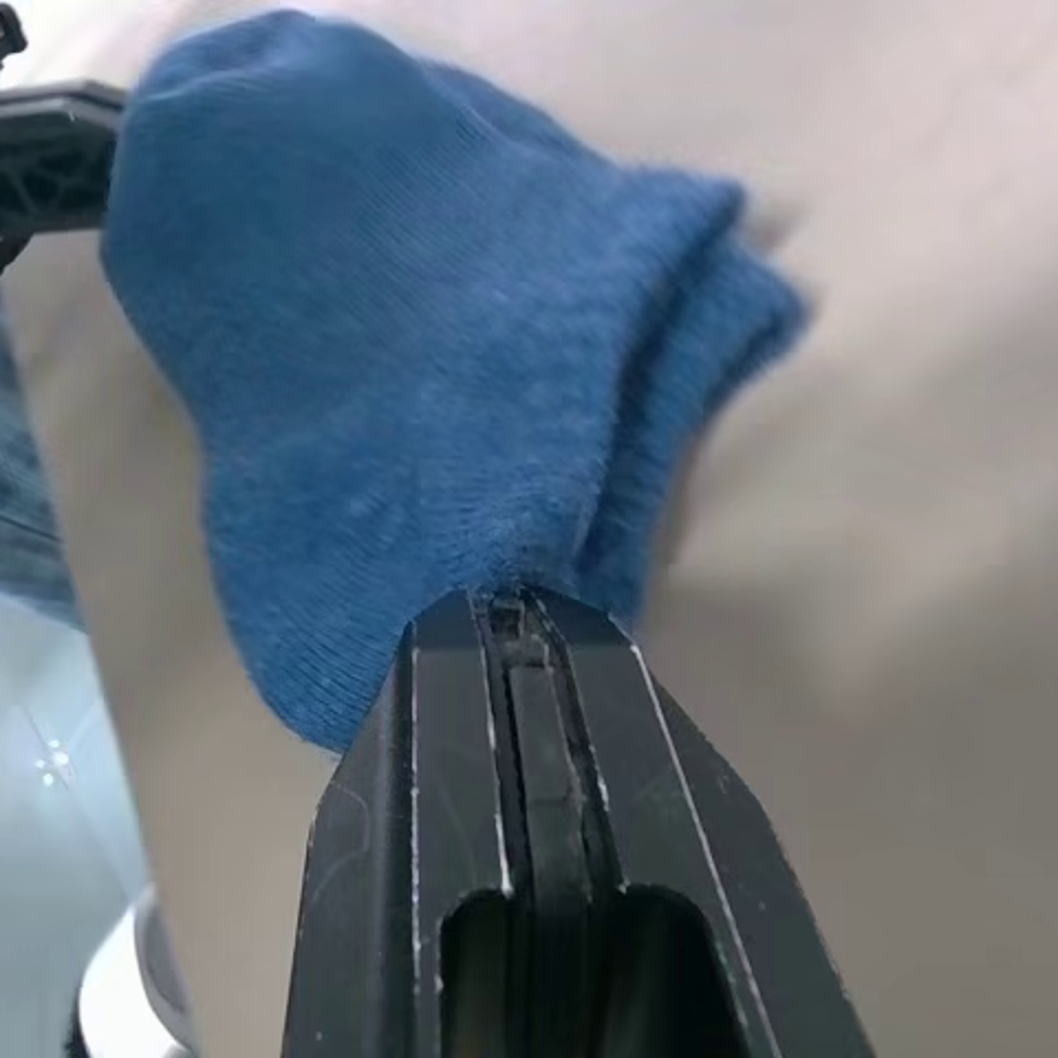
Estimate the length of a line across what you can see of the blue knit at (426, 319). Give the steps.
Physical size ≈ 9.1 cm
Edges: (197, 425), (727, 180)
Size in the image = √((727 - 197)² + (425 - 180)²) = 584 px
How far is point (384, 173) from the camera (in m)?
0.147
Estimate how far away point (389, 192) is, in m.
0.146
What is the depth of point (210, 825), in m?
0.149
